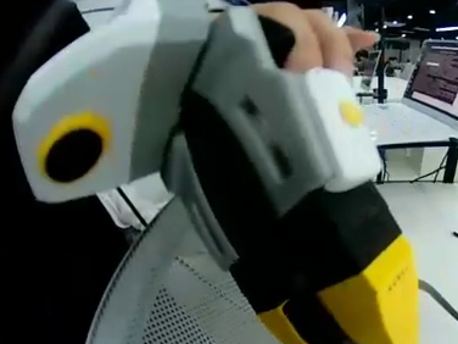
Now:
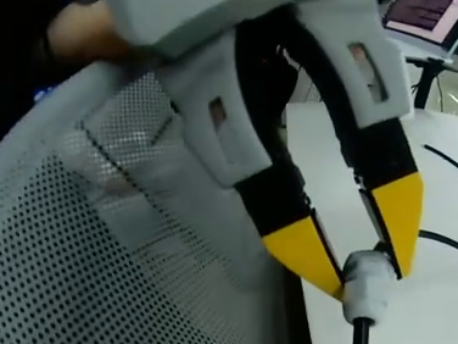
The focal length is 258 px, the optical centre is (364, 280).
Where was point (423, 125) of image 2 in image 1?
[451, 204]
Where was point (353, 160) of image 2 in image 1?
moved
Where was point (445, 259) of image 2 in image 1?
out of view
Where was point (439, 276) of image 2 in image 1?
out of view
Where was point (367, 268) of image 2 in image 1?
out of view
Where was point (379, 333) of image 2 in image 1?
out of view
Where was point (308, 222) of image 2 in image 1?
moved
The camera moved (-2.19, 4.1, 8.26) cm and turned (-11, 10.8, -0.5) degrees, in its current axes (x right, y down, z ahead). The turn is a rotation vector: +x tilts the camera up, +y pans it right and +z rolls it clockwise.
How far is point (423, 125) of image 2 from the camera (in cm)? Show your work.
Same point in image 1: (451, 204)
Lens distortion: too large to triangulate
Depth ≈ 45.3 cm
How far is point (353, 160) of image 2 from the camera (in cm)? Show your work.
Same point in image 1: it moved, so can't triangulate
Depth ≈ 8.7 cm
